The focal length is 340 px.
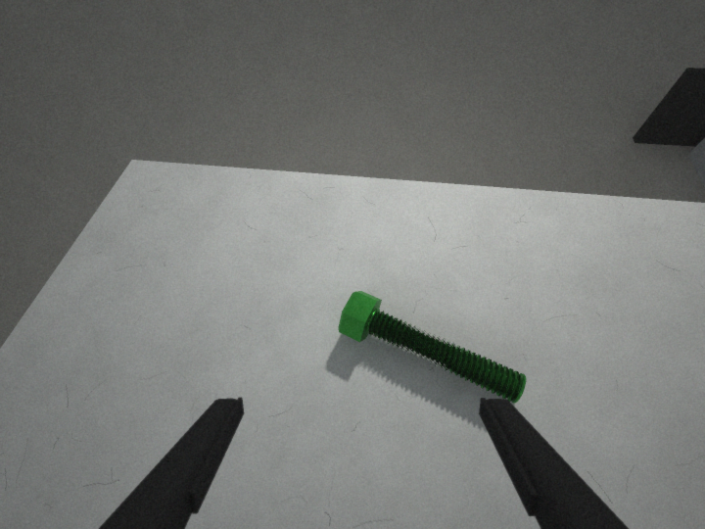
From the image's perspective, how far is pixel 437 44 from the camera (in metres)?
2.120

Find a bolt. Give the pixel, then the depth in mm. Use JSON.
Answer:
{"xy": [454, 359], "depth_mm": 220}

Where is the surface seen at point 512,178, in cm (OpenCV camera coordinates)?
(70.8, -37.9, 150.5)

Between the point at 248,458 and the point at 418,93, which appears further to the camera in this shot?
the point at 418,93

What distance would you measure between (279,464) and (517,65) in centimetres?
238.3

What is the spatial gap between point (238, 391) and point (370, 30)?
2598mm

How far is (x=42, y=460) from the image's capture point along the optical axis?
220 mm

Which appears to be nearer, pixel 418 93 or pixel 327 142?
pixel 327 142

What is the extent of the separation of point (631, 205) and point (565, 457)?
231 millimetres

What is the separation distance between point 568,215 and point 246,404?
1.008 ft

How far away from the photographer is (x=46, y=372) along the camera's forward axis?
9.85 inches

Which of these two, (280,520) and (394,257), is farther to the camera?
(394,257)

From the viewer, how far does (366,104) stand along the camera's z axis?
1.836 meters

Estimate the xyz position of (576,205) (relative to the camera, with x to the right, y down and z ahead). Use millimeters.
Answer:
(203, -54, 308)

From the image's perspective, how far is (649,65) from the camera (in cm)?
190.1

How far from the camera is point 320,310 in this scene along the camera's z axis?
0.266m

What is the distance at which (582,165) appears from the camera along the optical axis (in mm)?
1528

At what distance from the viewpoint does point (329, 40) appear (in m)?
2.207
